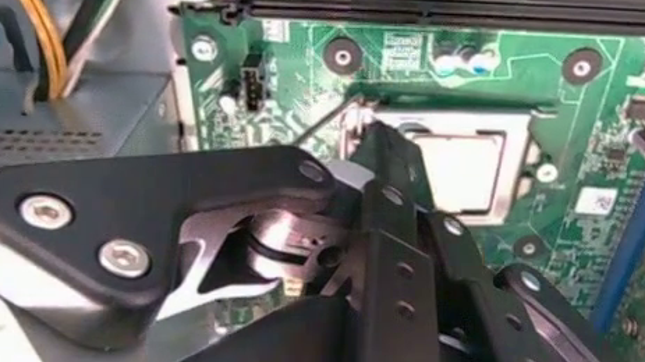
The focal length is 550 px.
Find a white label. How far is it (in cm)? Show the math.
Location: (594, 199)
Opposite edges: (576, 199), (614, 203)
Size in pixels = √((614 - 576)² + (203 - 199)²) = 38 px
Physical size ≈ 1.4 cm
Distance from the camera = focal length × physical size / size in pixels = 550 × 1.4 / 38 = 20.3 cm
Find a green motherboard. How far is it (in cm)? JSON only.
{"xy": [594, 84], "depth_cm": 17.6}
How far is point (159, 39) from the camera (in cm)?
18.1
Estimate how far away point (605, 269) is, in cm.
22.2
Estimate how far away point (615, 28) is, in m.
0.160
